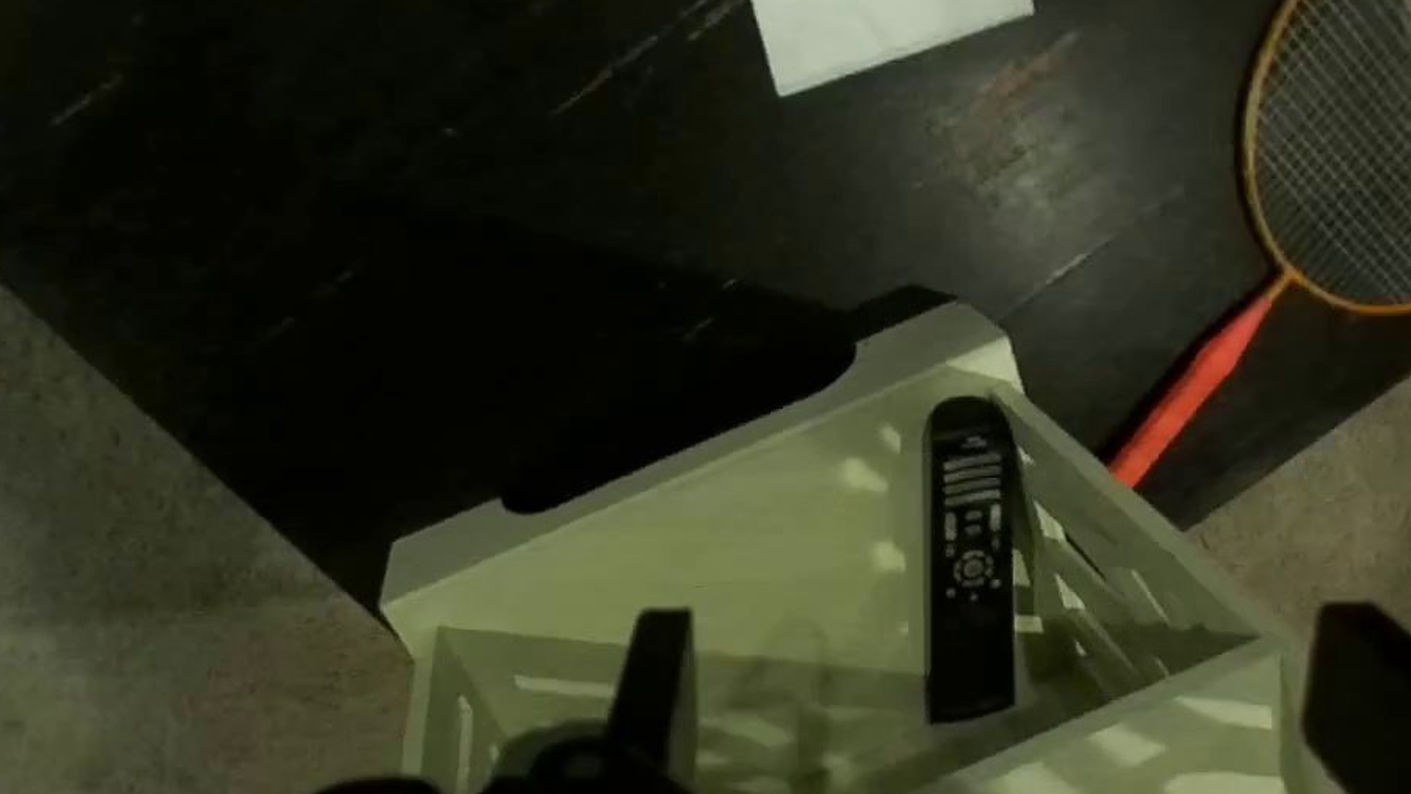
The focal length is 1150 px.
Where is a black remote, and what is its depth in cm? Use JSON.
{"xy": [974, 454], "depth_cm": 69.3}
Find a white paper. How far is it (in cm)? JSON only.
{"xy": [863, 0], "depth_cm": 68.8}
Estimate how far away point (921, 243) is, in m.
0.763
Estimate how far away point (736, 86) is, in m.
0.692
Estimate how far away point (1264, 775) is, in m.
0.446
